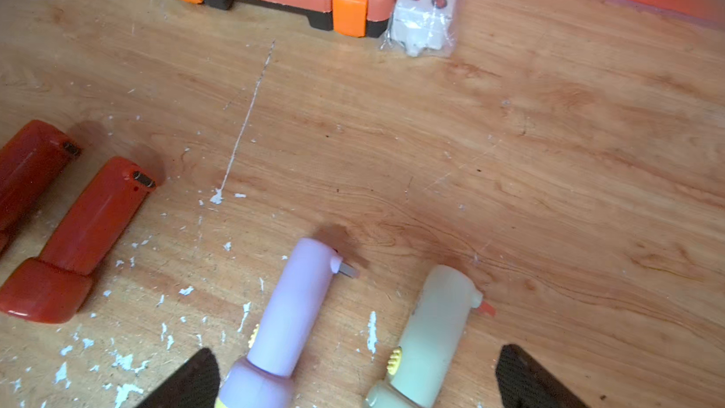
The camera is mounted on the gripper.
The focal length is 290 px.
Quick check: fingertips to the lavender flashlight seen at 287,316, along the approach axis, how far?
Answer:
8.7 cm
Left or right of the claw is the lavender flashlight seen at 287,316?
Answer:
left
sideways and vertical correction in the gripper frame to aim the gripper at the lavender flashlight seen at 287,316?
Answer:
5.1 cm left / 7.6 cm down
